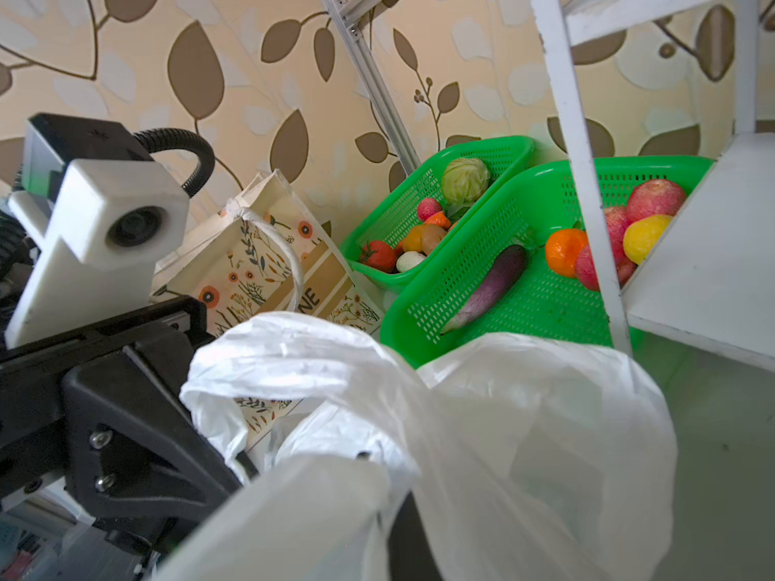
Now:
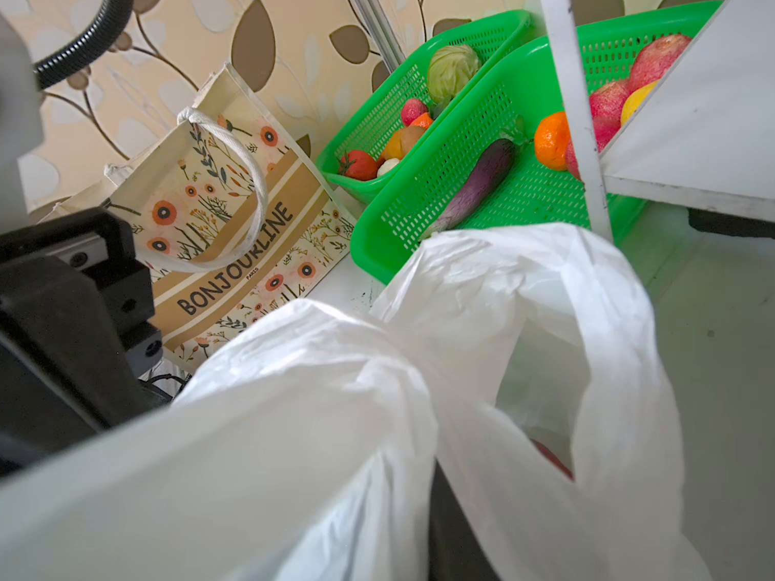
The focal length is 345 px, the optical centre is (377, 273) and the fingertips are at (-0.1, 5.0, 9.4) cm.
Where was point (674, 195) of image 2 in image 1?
[687, 339]
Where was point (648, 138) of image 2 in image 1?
[660, 283]
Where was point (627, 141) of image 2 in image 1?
[642, 283]
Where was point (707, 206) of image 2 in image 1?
[715, 351]
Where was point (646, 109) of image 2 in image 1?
[655, 258]
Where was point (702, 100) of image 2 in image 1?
[699, 258]
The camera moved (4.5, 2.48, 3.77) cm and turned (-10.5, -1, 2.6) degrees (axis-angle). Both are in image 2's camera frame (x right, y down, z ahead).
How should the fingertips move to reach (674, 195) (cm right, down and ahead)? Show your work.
Same point in image 1: (687, 339)
Lens distortion: small, but non-square pixels can throw off triangulation
Depth ≈ 16.2 cm
Right of the camera ≈ 13.9 cm
Down from the camera ≈ -3.4 cm
Offset = (right, down, depth) - fingertips = (13.9, -3.4, 16.2) - (-0.1, 5.0, 9.4) = (14.0, -8.4, 6.8) cm
Is that point where the fingertips would close? no
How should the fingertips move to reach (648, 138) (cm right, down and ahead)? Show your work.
Same point in image 1: (660, 283)
Lens distortion: small, but non-square pixels can throw off triangulation
Depth ≈ 18.3 cm
Right of the camera ≈ 14.4 cm
Down from the camera ≈ -6.7 cm
Offset = (right, down, depth) - fingertips = (14.4, -6.7, 18.3) - (-0.1, 5.0, 9.4) = (14.5, -11.7, 8.9) cm
Is that point where the fingertips would close? no
